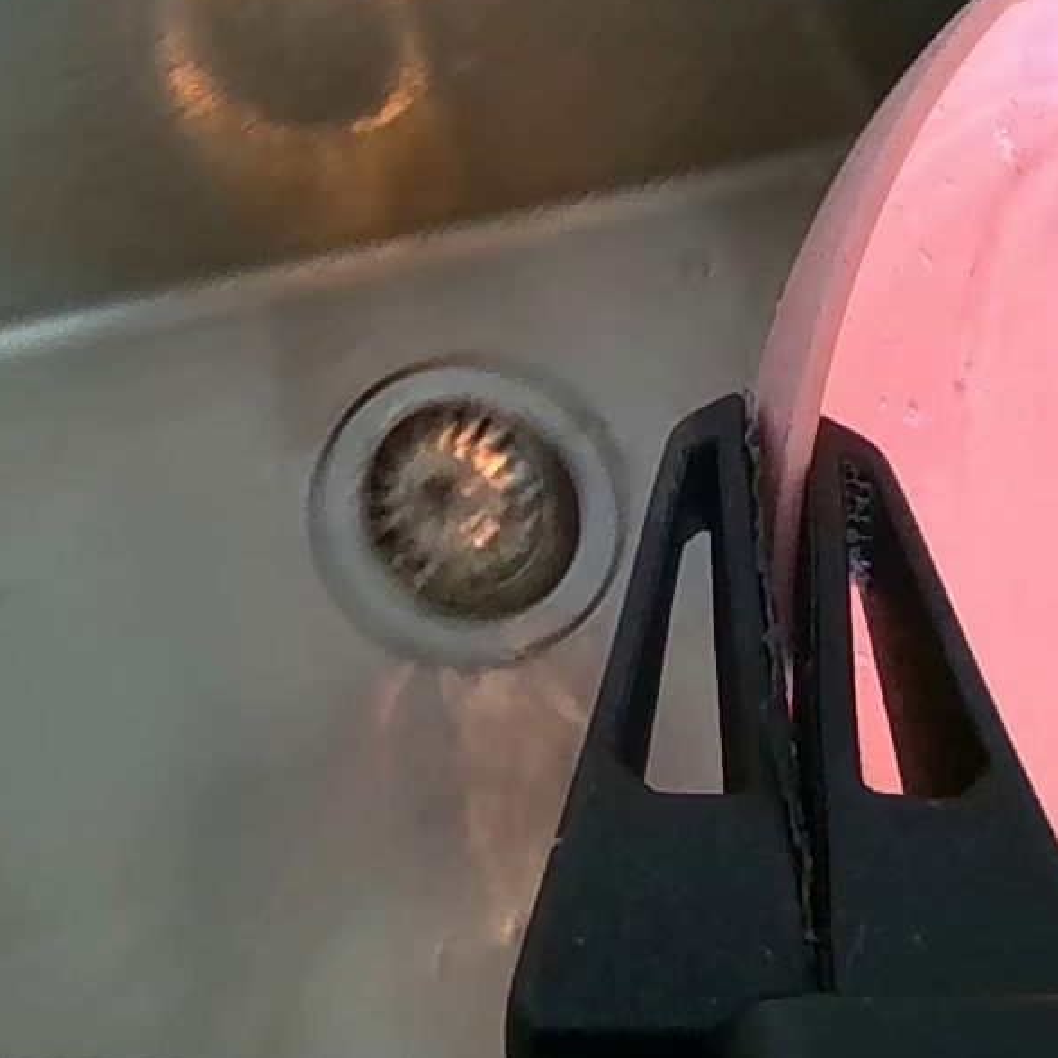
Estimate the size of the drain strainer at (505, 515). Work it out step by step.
True size ≈ 11.6 cm
Edges: (310, 515), (619, 515)
Apparent size = 619 - 310 = 309 px
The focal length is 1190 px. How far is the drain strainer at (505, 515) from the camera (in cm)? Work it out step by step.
Depth = focal length × true size / apparent size = 1190 × 11.6 / 309 = 44.7 cm
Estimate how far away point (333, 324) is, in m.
0.450
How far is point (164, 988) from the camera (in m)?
0.374
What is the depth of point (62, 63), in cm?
30.2
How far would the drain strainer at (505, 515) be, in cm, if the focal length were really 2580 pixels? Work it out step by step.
Depth = focal length × true size / apparent size = 2580 × 11.6 / 309 = 96.9 cm
